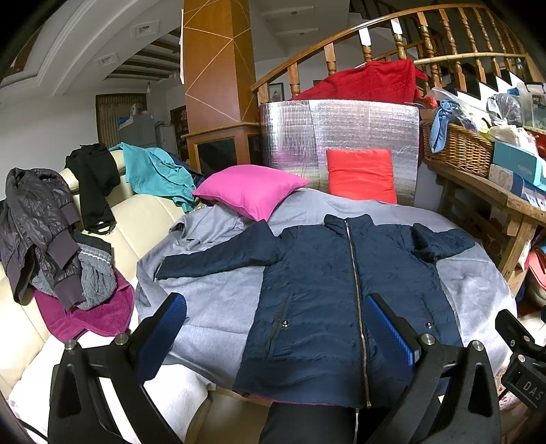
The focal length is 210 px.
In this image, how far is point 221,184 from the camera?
0.84 metres

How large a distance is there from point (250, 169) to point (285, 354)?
790 mm

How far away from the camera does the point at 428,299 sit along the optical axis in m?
0.36

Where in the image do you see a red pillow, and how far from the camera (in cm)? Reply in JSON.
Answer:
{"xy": [360, 174], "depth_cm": 107.1}

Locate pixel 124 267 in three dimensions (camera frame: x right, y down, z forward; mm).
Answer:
(-486, 108, 553)

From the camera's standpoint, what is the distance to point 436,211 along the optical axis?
112.6 cm

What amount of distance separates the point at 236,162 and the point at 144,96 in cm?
484.8

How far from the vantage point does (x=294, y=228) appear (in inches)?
28.54

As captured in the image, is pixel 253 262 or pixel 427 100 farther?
pixel 427 100

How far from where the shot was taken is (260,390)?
26.1 cm

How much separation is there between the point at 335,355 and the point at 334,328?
0.06 meters

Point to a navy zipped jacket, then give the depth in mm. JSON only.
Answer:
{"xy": [317, 290], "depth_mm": 457}

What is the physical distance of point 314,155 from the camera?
48.83 inches

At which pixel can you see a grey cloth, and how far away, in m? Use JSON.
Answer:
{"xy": [212, 301], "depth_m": 0.487}

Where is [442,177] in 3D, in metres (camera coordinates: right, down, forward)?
(1.108, -0.371, 0.998)

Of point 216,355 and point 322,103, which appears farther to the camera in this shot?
point 322,103

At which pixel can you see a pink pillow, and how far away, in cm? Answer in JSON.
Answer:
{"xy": [249, 195], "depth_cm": 79.9}

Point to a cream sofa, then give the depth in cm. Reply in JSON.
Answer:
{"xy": [137, 219], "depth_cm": 66.7}

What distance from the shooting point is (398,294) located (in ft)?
1.31

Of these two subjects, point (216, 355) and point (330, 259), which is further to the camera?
point (330, 259)

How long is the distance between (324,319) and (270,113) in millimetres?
1224

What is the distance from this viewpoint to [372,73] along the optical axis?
87.7cm

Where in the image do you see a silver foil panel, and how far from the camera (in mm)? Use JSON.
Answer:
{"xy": [341, 130], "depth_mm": 1110}
